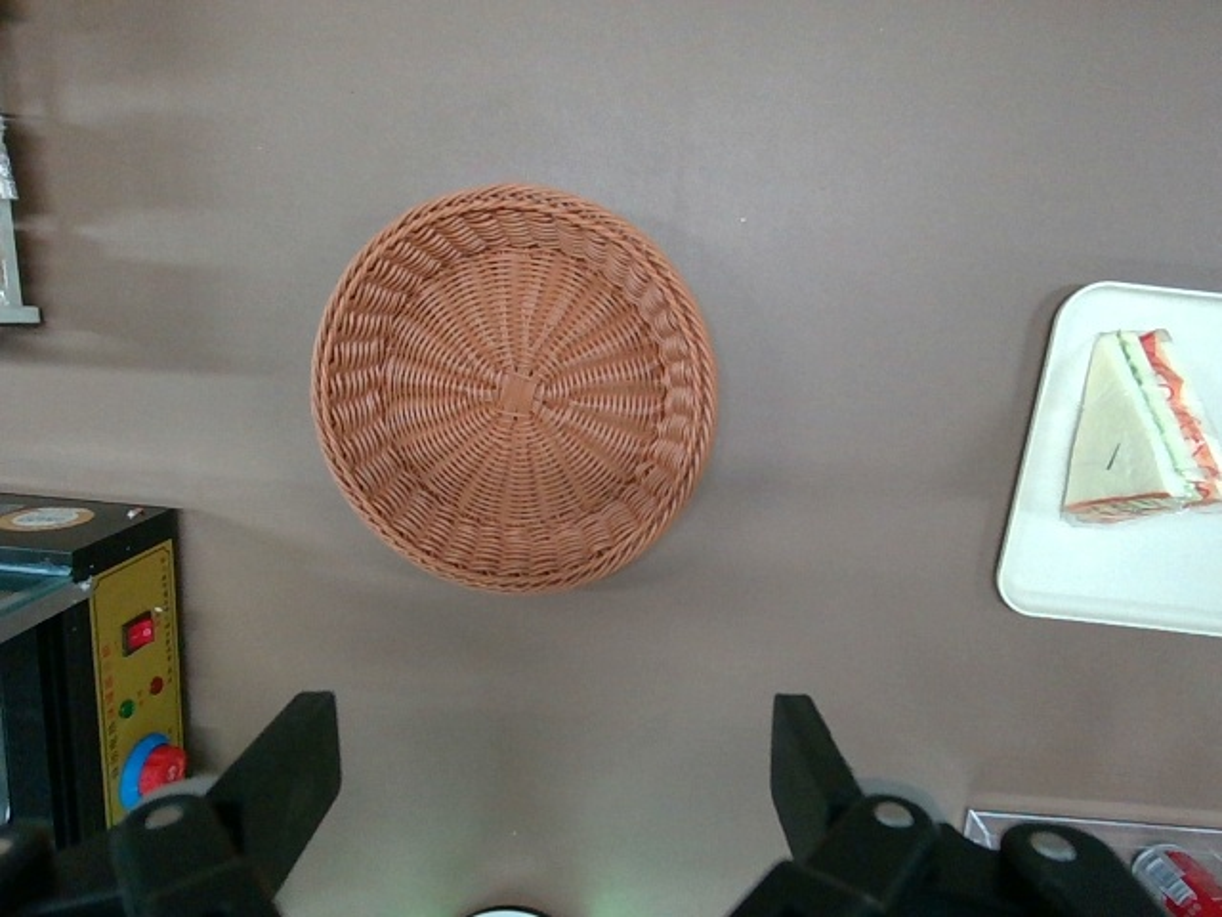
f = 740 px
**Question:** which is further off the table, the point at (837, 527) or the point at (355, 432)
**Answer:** The point at (355, 432) is higher.

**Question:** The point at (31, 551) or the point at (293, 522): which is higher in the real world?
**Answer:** It's the point at (31, 551).

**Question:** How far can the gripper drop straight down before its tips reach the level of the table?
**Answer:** The tips are 0.433 m up.

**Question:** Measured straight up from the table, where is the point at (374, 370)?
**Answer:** Its height is 0.018 m.

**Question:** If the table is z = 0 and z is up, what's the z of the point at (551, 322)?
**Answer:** Its height is 0.017 m.

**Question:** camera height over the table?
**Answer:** It's 0.581 m up.

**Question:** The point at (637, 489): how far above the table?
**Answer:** Its height is 0.025 m.

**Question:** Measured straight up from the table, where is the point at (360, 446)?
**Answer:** Its height is 0.034 m.

